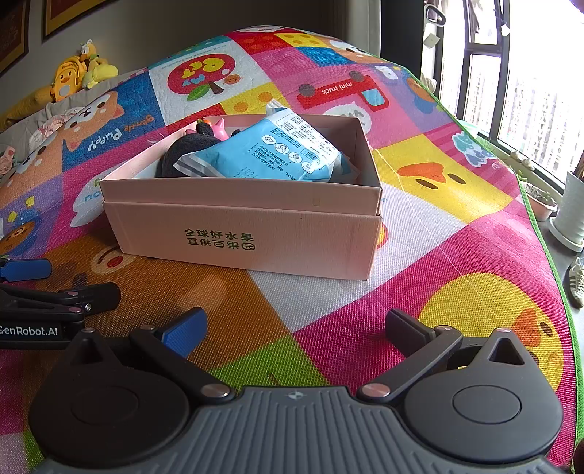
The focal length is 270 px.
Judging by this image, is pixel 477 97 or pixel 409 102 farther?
pixel 477 97

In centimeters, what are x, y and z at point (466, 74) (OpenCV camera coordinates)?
(193.3, -194.9, 214.7)

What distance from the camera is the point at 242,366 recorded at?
0.13 metres

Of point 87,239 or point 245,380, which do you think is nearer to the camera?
point 245,380

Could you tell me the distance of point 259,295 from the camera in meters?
0.17

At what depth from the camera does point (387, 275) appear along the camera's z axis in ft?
0.61

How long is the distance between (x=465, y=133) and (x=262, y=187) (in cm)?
49.2

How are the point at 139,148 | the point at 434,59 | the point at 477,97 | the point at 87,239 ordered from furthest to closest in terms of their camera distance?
the point at 434,59
the point at 477,97
the point at 139,148
the point at 87,239

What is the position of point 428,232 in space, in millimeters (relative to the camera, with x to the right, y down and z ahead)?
(117, -13, 220)

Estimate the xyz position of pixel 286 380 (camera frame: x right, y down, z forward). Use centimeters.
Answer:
(-0.4, 6.8, 12.6)

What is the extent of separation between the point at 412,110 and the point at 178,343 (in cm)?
51.9

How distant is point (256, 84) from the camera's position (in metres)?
0.41

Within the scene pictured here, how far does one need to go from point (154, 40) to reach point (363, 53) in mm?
1102

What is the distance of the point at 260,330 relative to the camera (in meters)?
0.15

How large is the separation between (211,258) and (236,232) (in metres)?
0.03

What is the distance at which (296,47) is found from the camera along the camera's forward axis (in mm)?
456

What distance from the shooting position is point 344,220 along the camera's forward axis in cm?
15.5

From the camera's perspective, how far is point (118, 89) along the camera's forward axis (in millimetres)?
396

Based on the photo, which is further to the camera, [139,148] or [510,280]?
[139,148]

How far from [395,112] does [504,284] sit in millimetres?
374

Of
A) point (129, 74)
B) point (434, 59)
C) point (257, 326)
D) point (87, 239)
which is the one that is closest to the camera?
point (257, 326)

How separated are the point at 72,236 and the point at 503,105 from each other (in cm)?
302.5

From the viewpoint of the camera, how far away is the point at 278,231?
0.540 feet
